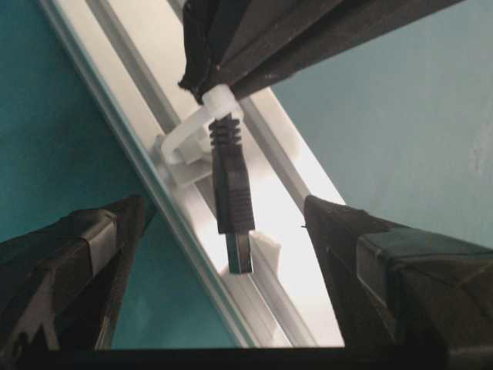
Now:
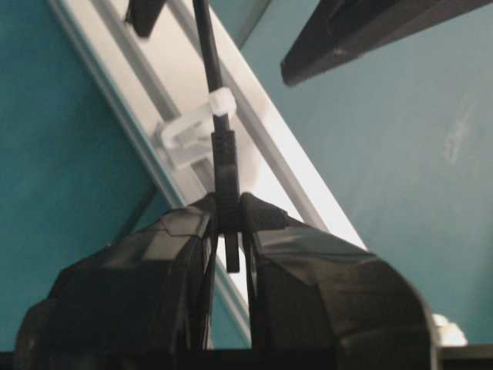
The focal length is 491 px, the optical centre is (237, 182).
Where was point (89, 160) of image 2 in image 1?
[80, 175]
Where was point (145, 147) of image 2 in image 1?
[144, 163]
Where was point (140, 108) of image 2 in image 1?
[138, 117]
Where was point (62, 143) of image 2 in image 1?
[49, 155]
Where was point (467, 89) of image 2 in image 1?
[492, 96]
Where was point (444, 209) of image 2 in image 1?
[469, 227]
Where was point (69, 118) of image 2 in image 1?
[57, 126]
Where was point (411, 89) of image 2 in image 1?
[433, 95]
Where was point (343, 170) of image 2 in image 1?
[360, 185]
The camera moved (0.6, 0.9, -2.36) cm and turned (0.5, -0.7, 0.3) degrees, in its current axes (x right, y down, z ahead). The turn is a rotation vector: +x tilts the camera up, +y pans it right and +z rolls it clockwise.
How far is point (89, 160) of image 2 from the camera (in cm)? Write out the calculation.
In image 1: (80, 175)
Lens distortion: small
With the camera's turn undone = (80, 175) rotated by (-0.5, 0.7, -0.3) degrees = (87, 180)
Parallax in y = 180 - 160 = 20 px
Pixels from centre = 180 - 182 = -2 px
Depth = (focal length * move down - pixels from centre * move ahead) / parallax = (491 * 0.9 - (-2) * (-2.36)) / 20 = (441.9 - 4.72) / 20 = 437.18 / 20 = 21.9 cm
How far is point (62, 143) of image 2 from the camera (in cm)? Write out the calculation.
In image 1: (49, 155)
Lens distortion: small
With the camera's turn undone = (49, 155) rotated by (-0.5, 0.7, -0.3) degrees = (56, 160)
Parallax in y = 160 - 143 = 17 px
Pixels from centre = 160 - 182 = -22 px
Depth = (focal length * move down - pixels from centre * move ahead) / parallax = (491 * 0.9 - (-22) * (-2.36)) / 17 = (441.9 - 51.92) / 17 = 389.98 / 17 = 22.9 cm
